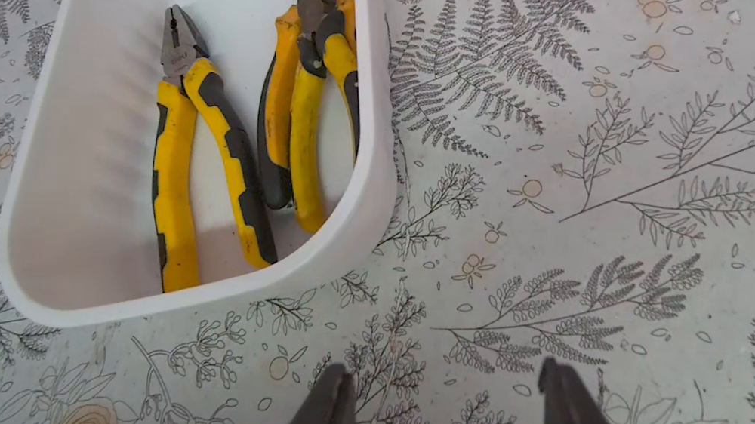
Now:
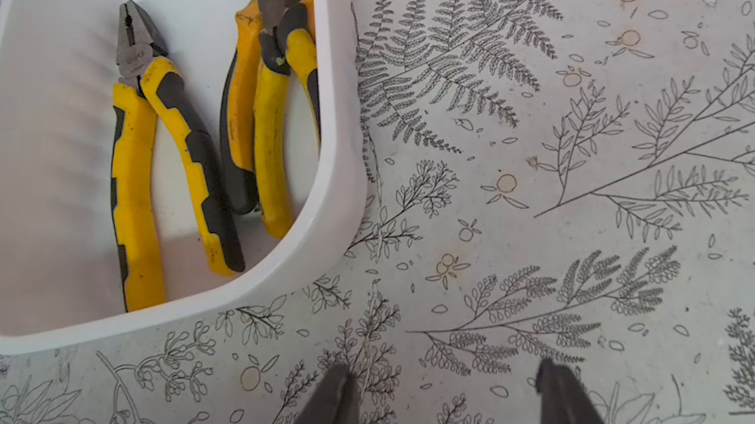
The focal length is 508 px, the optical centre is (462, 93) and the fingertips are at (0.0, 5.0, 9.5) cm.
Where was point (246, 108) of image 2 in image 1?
[283, 108]
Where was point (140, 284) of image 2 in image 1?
[177, 272]
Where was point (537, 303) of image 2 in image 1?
[560, 305]
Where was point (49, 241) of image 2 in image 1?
[94, 227]
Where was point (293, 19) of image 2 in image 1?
[331, 25]
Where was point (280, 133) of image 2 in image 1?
[314, 132]
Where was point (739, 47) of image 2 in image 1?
out of view
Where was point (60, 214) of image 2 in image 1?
[104, 203]
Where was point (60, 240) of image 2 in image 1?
[104, 227]
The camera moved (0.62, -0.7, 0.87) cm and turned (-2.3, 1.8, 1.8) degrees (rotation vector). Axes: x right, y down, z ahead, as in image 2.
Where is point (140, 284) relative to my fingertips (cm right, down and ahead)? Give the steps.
Same point in image 1: (177, 272)
Lens distortion: small
With the camera's turn undone = (177, 272) rotated by (2.3, -1.8, -1.8) degrees = (165, 261)
Shift in x = 165 − 140 = 25 px
Pixels from centre = 165 − 462 = -297 px
Depth = (focal length × move right − pixels from centre × move ahead) ÷ shift = (508 × 0.62 − (-297) × 0.87) ÷ 25 = (314.96 − (-258.39)) ÷ 25 = 573.35 ÷ 25 = 22.9 cm
Right of the camera ≈ -14.5 cm
Down from the camera ≈ 8.0 cm
Offset = (right, down, depth) − fingertips = (-14.5, 8.0, 22.9) − (0.0, 5.0, 9.5) = (-14.5, 3.0, 13.4) cm
Would the fingertips close on that exact spot? no
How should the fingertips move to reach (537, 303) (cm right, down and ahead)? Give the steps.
Same point in image 1: (560, 305)
Lens distortion: small
With the camera's turn undone = (560, 305) rotated by (2.3, -1.8, -1.8) degrees = (548, 277)
Shift in y = 277 − 303 = -26 px
Pixels from centre = 277 − 93 = 184 px
Depth = (focal length × move down − pixels from centre × move ahead) ÷ shift = (508 × (-0.7) − 184 × 0.87) ÷ (-26) = (-355.6 − 160.08) ÷ (-26) = -515.68 ÷ (-26) = 19.8 cm
Right of the camera ≈ 2.9 cm
Down from the camera ≈ 7.7 cm
Offset = (right, down, depth) − fingertips = (2.9, 7.7, 19.8) − (0.0, 5.0, 9.5) = (2.9, 2.7, 10.3) cm
Would the fingertips close on that exact spot? no
